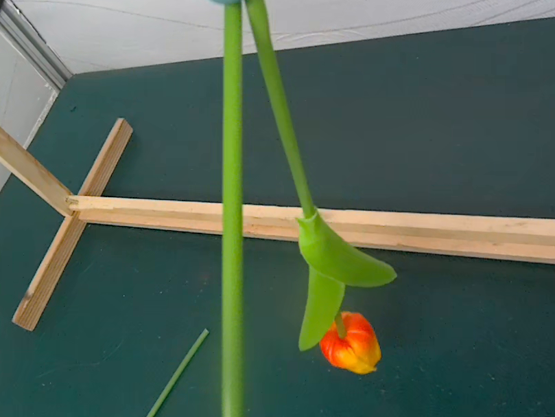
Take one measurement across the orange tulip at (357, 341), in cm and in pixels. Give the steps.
Actual size: about 3.6 cm
Opposite edges: (338, 367), (371, 325)
Apparent size = sqrt((371 - 338)^2 + (367 - 325)^2) = 53 px
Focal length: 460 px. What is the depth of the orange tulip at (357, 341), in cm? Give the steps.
Distance from the camera = focal length * actual size / apparent size = 460 * 3.6 / 53 = 31.2 cm
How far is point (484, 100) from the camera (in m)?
0.43
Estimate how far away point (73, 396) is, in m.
0.44
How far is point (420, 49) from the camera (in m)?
0.50
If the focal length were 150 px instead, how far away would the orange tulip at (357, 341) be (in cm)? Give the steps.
Distance from the camera = focal length * actual size / apparent size = 150 * 3.6 / 53 = 10.2 cm
